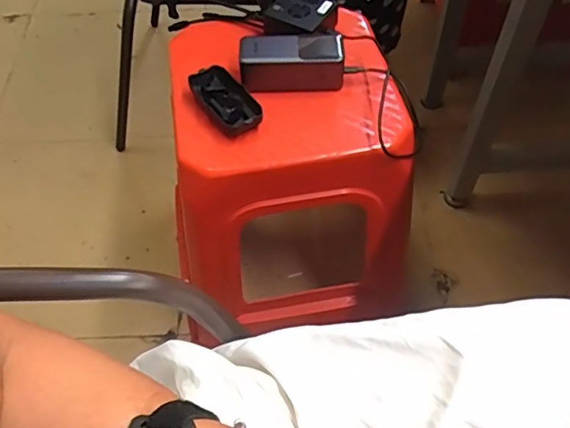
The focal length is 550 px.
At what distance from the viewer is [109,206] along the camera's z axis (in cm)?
131.1

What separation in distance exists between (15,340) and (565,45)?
144.7 centimetres

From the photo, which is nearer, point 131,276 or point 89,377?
point 89,377

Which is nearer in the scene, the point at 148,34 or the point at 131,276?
the point at 131,276

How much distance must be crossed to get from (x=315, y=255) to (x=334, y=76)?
1.790 feet

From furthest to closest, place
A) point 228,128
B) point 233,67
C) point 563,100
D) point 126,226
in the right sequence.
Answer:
1. point 563,100
2. point 126,226
3. point 233,67
4. point 228,128

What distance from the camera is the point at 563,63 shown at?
141.0 centimetres

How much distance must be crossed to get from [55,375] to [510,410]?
26.6 cm

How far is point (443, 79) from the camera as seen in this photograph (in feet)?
4.57

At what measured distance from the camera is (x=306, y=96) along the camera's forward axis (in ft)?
2.39

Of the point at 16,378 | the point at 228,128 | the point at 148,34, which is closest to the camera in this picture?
the point at 16,378

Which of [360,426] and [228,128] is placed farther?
[228,128]

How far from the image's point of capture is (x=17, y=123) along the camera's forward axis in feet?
4.69

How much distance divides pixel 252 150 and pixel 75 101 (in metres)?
0.96

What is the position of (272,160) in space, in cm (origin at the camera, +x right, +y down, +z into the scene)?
(-1.5, -6.3, 65.8)

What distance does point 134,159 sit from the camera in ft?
4.48

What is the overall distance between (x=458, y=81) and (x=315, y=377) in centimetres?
118.5

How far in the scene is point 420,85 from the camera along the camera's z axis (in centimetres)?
140.2

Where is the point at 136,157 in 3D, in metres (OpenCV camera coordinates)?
(-0.367, -0.138, 1.365)

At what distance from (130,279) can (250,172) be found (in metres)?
0.27

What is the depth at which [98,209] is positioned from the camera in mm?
1322

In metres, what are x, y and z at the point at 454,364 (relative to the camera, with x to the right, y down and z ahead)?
(0.110, 0.097, 0.359)

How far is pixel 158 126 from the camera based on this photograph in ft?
4.66
